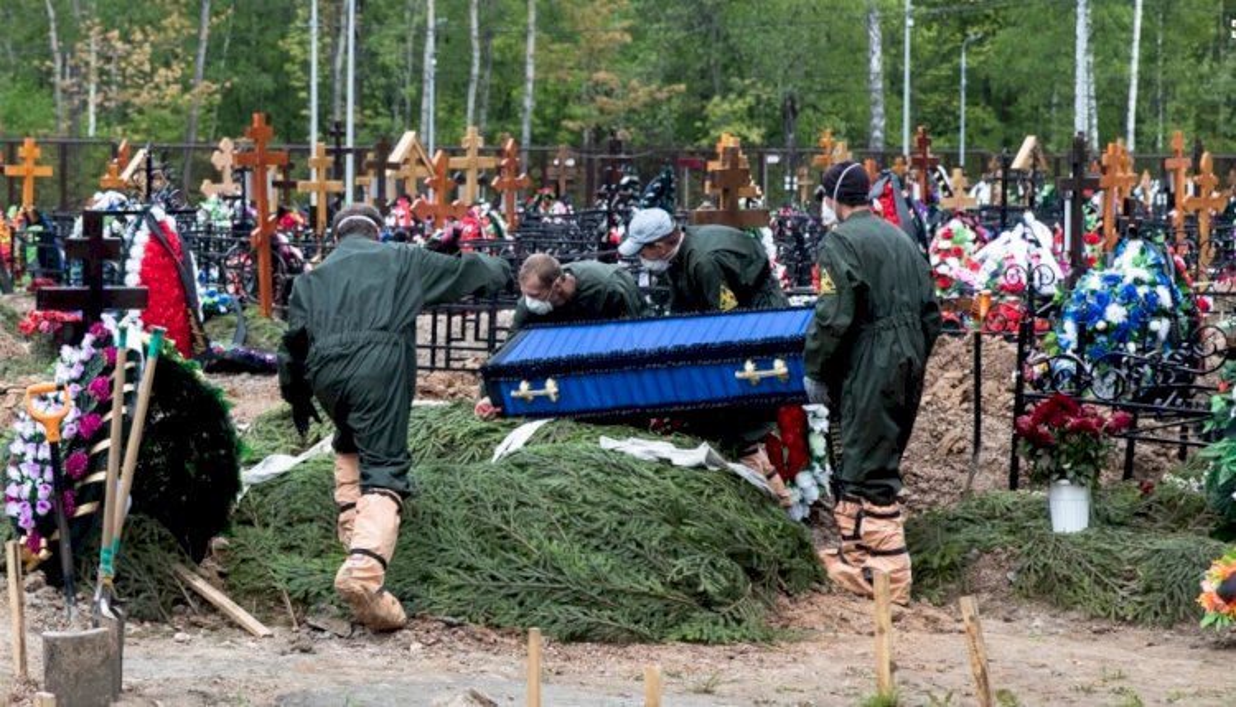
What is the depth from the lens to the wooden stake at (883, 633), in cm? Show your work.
Opposite edges: (881, 570), (885, 698)
Physical size across the view ~ 39.3 cm
Size in the image = sqrt((885 - 881)**2 + (698 - 570)**2) = 128 px
Focal length ~ 2300 px
Depth = focal length * physical size / size in the image = 2300 * 39.3 / 128 = 706.2 cm
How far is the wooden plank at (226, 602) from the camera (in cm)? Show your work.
Opposite edges: (173, 564), (266, 637)
Physical size across the view ~ 45.3 cm
Size in the image = sqrt((266 - 173)**2 + (637 - 564)**2) = 118 px
Depth = focal length * physical size / size in the image = 2300 * 45.3 / 118 = 883.0 cm
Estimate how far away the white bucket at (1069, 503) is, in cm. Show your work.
Opposite edges: (1068, 480), (1068, 533)
Physical size across the view ~ 23.5 cm
Size in the image = 533 - 480 = 53 px
Depth = focal length * physical size / size in the image = 2300 * 23.5 / 53 = 1019.8 cm
